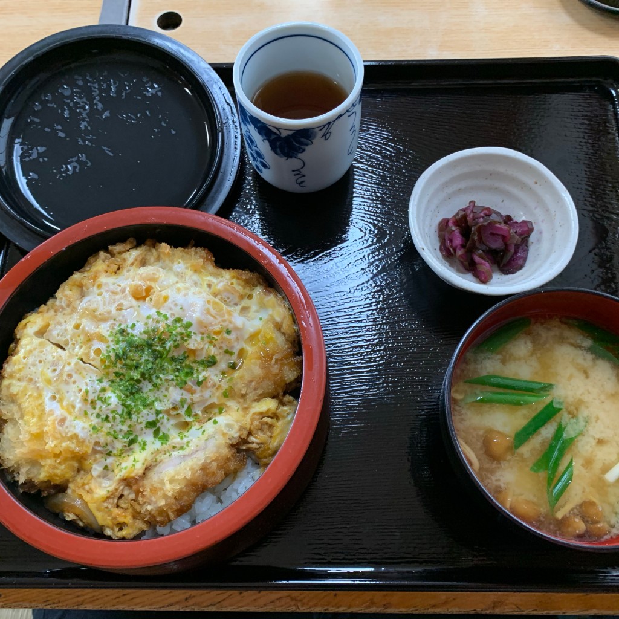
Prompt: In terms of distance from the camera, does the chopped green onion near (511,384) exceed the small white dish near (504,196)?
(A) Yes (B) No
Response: B

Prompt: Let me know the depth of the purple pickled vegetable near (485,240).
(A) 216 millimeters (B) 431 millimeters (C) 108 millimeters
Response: B

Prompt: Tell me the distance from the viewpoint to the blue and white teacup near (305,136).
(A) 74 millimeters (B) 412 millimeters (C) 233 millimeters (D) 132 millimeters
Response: B

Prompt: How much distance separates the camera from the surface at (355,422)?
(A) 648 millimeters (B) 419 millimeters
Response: B

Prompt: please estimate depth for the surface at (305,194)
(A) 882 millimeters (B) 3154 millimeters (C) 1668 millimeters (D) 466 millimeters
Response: D

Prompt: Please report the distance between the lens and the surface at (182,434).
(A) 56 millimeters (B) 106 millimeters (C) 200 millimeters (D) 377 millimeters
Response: D

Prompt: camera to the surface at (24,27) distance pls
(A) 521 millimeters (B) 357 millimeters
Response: A

